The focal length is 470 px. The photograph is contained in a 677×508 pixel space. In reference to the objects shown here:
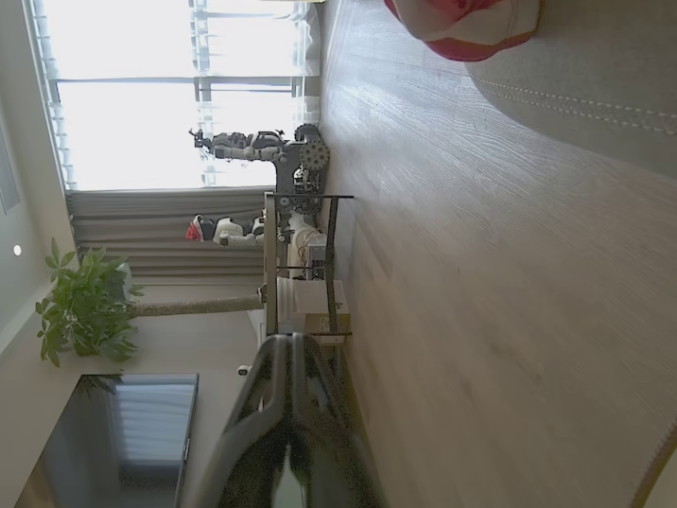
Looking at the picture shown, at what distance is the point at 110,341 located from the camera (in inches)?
130.07

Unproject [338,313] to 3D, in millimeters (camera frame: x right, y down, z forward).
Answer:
(-7, 333, 2613)

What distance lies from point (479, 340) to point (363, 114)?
1467 mm

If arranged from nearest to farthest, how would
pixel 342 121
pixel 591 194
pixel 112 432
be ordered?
pixel 591 194 < pixel 112 432 < pixel 342 121

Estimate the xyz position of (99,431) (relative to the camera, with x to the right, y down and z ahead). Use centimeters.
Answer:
(-134.4, 100.6, 248.7)

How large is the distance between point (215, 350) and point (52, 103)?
8.281 feet

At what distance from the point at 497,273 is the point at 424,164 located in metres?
0.551

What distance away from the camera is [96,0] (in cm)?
346.8

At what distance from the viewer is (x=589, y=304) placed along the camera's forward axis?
76.1 centimetres

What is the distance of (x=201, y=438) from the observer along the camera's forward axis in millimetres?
2503

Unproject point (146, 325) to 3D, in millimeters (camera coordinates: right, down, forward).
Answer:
(-1477, 555, 3467)

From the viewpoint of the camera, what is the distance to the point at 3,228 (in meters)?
3.584

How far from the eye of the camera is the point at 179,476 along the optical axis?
2.232 metres

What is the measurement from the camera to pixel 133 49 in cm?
363.4

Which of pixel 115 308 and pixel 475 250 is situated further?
pixel 115 308

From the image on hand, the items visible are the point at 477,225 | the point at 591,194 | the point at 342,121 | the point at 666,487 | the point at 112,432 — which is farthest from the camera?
the point at 342,121

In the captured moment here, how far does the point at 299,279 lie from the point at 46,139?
8.699ft

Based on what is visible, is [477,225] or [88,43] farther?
[88,43]

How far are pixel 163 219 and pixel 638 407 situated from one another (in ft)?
12.870

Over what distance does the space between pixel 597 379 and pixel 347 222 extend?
2064 millimetres

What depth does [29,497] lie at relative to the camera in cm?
213.0

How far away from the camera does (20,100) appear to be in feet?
11.843

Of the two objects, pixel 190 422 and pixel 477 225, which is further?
pixel 190 422
